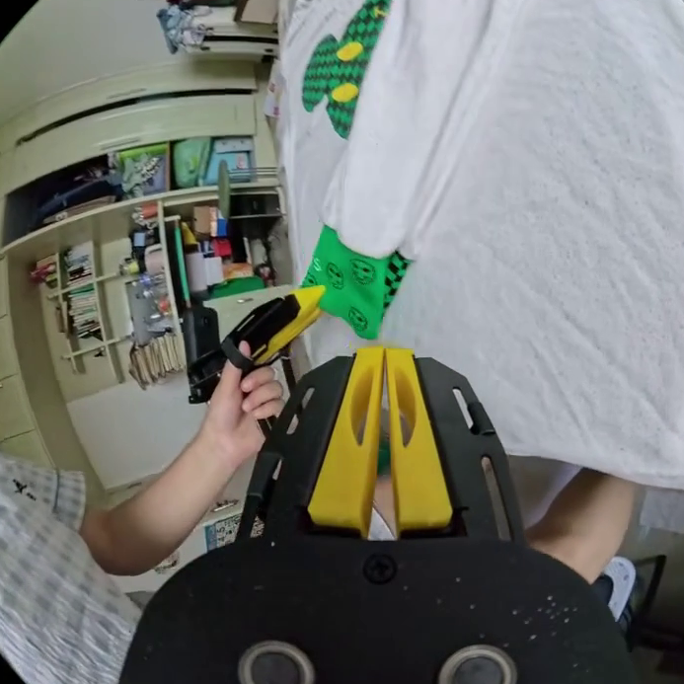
lens-to-pixel (198,172) distance (inches)	77.4
lens-to-pixel (233,264) distance (inches)	95.1
lens-to-pixel (442,293) distance (inches)	9.8
lens-to-pixel (461,350) distance (inches)	9.6
